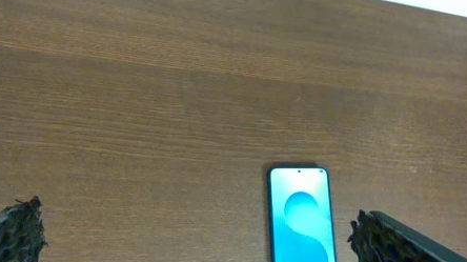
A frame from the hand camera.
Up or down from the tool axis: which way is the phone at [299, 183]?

down

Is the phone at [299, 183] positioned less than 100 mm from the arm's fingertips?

no

